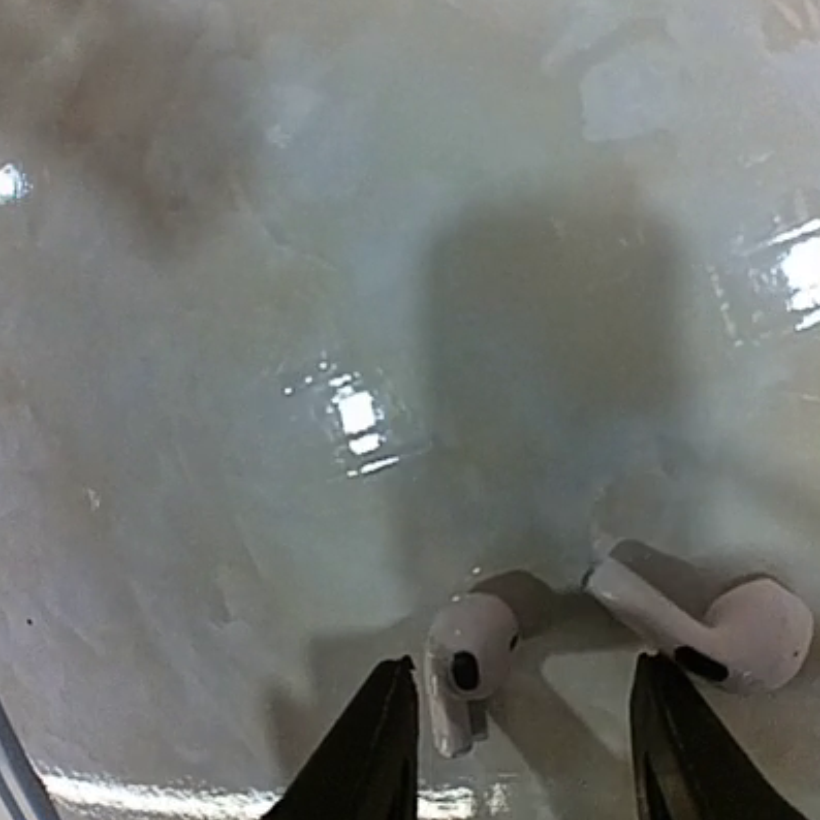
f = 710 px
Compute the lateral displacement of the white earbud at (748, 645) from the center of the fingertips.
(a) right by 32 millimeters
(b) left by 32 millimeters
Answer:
(a)
